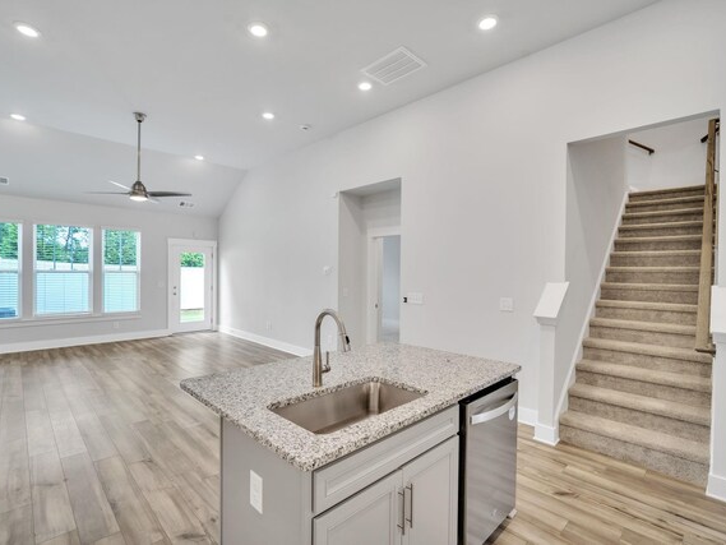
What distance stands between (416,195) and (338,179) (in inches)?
60.5

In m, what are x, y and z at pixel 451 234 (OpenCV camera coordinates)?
(0.97, -0.42, 4.07)

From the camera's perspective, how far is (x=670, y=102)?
9.11 ft

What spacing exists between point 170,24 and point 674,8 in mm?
3916

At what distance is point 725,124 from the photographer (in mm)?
2563

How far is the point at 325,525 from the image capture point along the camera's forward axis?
1.18 m

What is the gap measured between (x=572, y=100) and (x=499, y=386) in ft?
8.71

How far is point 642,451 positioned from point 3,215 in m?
9.32

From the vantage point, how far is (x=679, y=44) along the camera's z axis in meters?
2.75

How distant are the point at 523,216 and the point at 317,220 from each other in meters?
3.26

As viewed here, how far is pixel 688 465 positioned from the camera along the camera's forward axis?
2.63 m

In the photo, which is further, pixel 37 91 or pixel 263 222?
pixel 263 222

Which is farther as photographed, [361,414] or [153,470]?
[153,470]

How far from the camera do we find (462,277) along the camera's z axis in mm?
3967

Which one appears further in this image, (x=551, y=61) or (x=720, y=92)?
(x=551, y=61)

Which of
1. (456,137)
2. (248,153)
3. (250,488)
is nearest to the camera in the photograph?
(250,488)

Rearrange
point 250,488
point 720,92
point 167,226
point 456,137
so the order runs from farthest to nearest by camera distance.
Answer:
1. point 167,226
2. point 456,137
3. point 720,92
4. point 250,488

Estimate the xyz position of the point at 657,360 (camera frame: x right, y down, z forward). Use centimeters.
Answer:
(261, 78, 332)

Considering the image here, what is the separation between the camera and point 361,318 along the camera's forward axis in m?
5.90

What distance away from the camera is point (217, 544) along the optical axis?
199 centimetres

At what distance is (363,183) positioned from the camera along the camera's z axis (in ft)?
16.7

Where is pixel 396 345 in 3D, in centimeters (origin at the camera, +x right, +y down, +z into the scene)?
(24, 52, 266)

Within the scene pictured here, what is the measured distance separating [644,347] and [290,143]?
17.5ft
